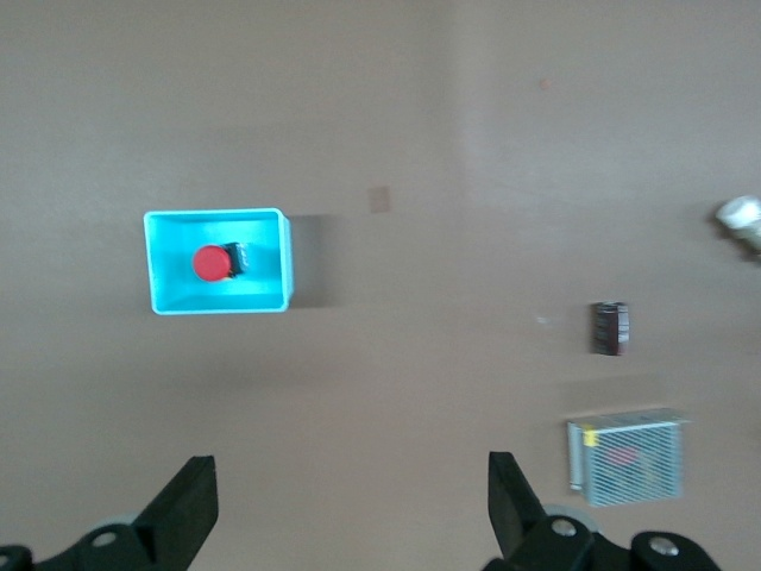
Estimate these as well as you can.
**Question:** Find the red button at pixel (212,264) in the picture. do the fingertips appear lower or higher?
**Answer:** Lower

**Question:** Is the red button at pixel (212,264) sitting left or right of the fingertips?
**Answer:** left

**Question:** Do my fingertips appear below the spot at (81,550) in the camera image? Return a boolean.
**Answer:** False

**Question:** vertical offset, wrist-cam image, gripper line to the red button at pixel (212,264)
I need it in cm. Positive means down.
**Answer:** -6.1

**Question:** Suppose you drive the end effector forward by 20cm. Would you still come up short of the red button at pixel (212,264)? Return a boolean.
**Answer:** True

